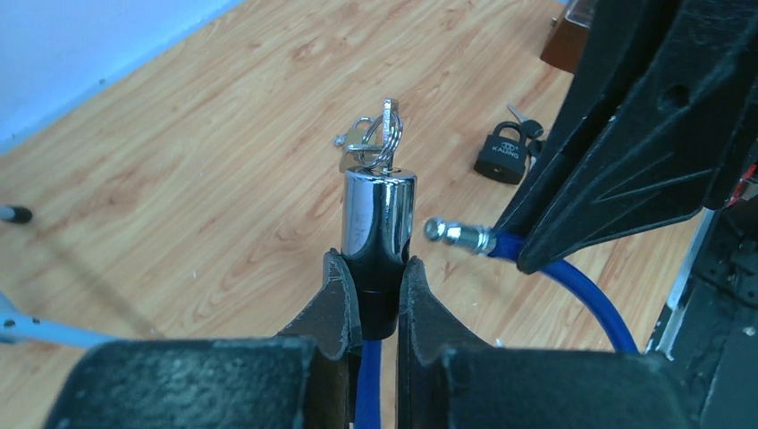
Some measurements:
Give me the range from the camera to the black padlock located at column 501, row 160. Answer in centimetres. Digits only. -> 44.8
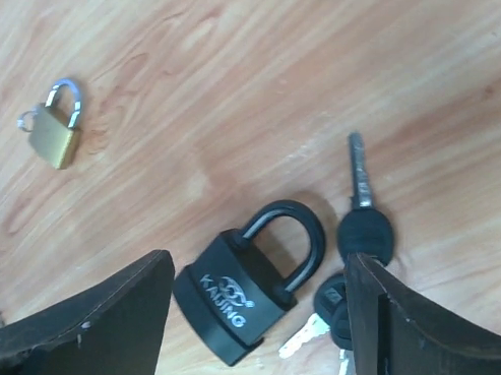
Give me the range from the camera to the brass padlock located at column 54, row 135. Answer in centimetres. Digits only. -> 29.1
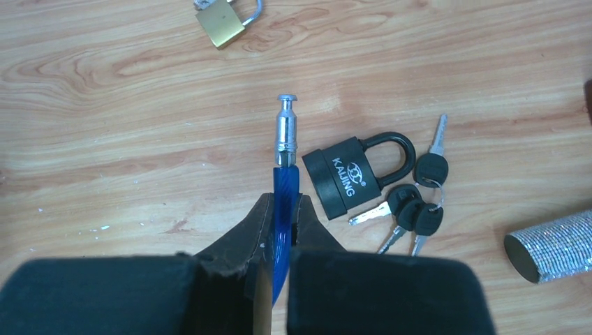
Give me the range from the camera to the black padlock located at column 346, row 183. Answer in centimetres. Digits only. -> 23.5
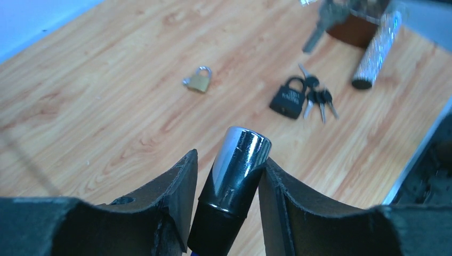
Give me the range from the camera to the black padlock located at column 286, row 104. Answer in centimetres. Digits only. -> 41.2
